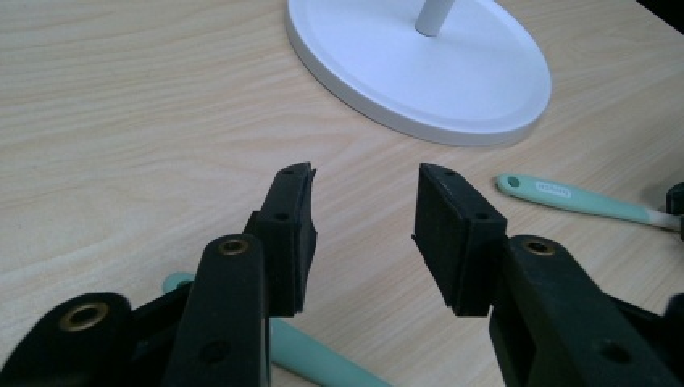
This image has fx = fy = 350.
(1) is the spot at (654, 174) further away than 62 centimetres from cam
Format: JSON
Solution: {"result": false}
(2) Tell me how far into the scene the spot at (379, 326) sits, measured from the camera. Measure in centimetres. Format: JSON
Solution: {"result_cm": 14.8}
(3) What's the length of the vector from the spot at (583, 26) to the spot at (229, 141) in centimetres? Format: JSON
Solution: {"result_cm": 40.2}
